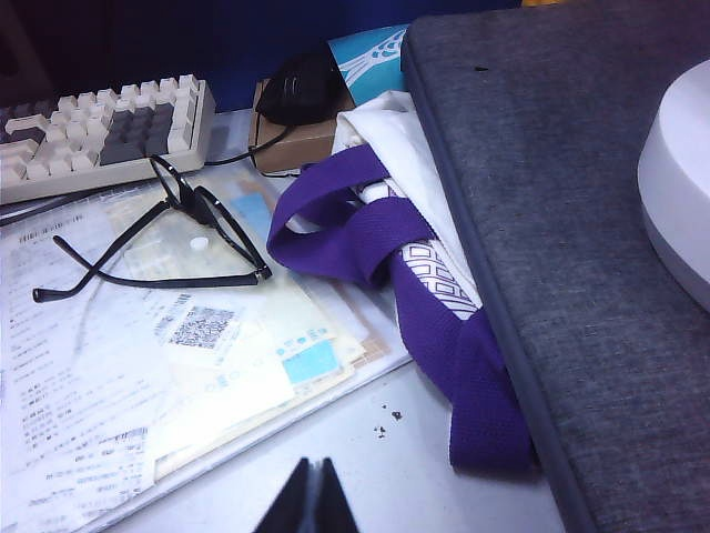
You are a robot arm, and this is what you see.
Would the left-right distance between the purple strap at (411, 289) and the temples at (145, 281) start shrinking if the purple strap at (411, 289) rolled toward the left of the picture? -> Yes
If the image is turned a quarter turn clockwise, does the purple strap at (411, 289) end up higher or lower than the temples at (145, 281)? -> Lower
